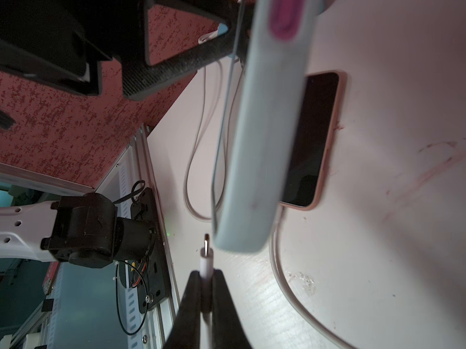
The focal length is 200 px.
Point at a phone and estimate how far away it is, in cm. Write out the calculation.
Position in the image: (324, 86)
Opposite edges: (298, 209), (328, 71)
Apparent span = sqrt((328 - 298)^2 + (209 - 71)^2) = 141 px
Real span ≈ 14.7 cm
Depth = focal length * real span / apparent span = 200 * 14.7 / 141 = 20.9 cm
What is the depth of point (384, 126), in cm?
18.1
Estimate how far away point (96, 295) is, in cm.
43.7
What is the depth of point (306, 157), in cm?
20.9
